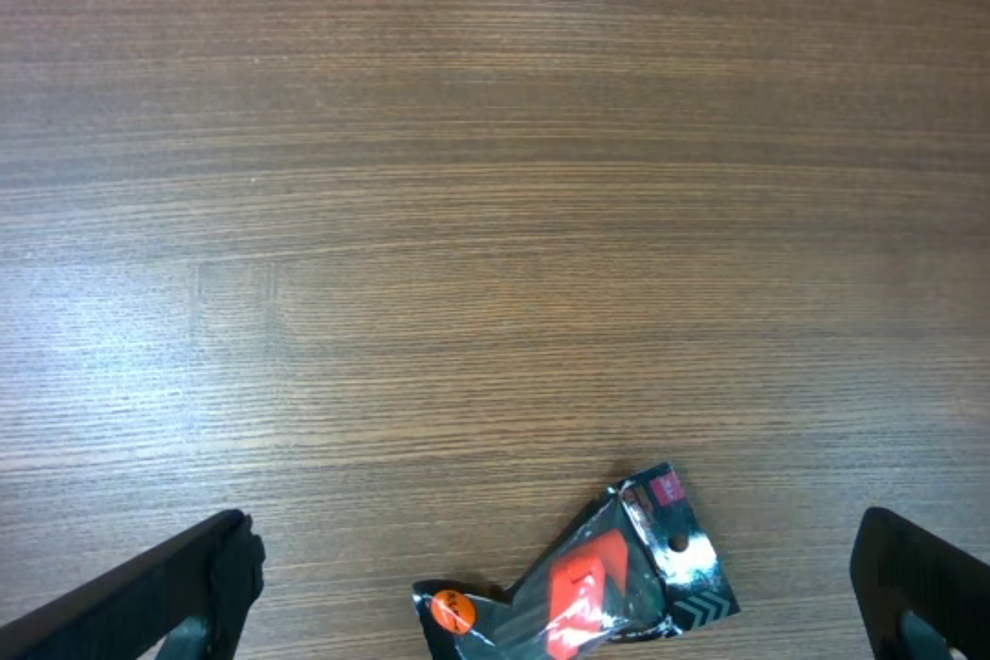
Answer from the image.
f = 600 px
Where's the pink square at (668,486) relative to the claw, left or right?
right
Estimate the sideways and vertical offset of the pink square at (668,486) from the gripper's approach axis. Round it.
right: 5 centimetres; down: 12 centimetres
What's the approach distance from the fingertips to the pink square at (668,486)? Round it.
15 centimetres
